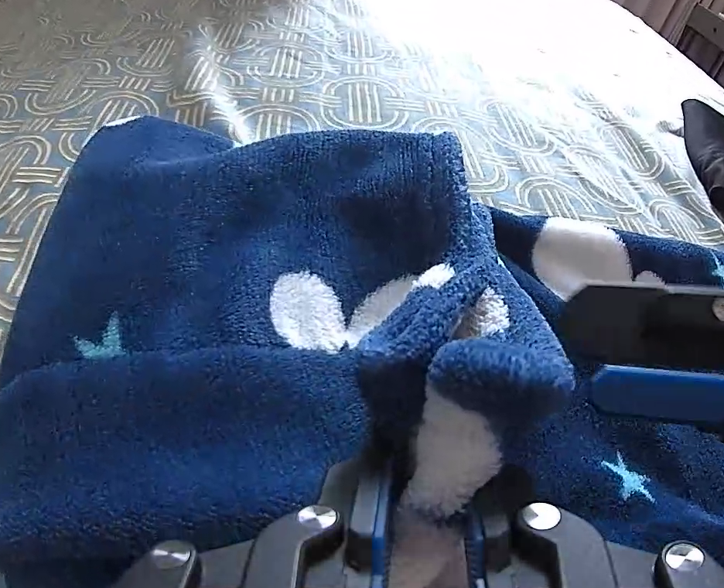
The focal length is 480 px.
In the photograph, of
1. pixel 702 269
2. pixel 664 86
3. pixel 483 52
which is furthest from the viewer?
pixel 664 86

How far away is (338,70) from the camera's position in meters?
0.379

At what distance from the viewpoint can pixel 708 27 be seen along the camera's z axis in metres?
1.810

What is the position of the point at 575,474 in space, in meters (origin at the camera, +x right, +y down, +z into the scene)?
(0.076, 0.066, 0.150)

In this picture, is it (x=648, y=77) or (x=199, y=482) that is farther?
(x=648, y=77)

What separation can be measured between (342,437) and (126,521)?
0.065 m

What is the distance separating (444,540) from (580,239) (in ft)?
0.606

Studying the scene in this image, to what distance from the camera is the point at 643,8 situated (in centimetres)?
193.8

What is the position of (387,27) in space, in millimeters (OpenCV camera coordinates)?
(19, -293, 466)

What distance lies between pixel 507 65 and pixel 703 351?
46.3 cm

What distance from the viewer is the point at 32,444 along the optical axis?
11.6cm

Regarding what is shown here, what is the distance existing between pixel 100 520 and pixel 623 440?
0.613ft

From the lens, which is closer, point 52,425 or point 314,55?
point 52,425

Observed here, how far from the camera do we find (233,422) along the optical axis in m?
0.127

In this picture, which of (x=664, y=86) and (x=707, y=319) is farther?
(x=664, y=86)

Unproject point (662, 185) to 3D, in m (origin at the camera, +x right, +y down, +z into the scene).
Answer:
(0.269, -0.102, 0.362)

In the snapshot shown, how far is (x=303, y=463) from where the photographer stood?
119mm

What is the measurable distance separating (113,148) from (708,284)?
0.333 m

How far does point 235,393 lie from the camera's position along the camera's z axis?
13.0 cm

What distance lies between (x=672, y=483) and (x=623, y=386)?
0.056 m

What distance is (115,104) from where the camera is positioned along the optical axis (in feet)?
0.968

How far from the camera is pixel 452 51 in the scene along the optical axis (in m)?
0.453

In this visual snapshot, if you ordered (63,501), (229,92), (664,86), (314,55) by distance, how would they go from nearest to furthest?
(63,501), (229,92), (314,55), (664,86)
